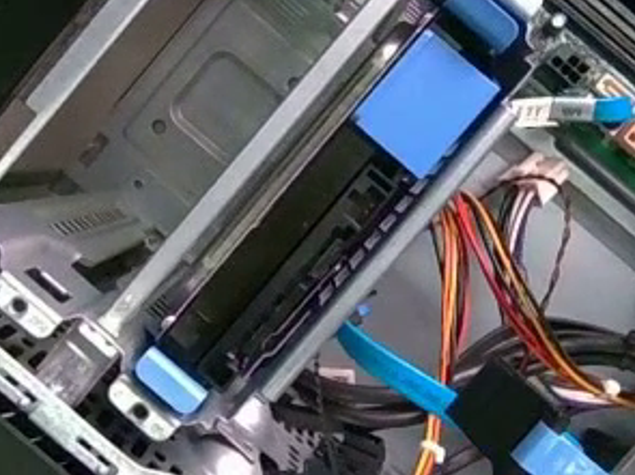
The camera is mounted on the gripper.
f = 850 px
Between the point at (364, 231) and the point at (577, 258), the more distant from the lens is the point at (577, 258).
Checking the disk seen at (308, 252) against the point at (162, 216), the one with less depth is the disk seen at (308, 252).
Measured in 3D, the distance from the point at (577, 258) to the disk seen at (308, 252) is eighteen centimetres.
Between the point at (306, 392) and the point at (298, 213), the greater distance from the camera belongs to the point at (306, 392).
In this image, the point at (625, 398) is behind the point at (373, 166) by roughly ten centimetres.
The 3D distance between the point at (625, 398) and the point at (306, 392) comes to eleven centimetres.
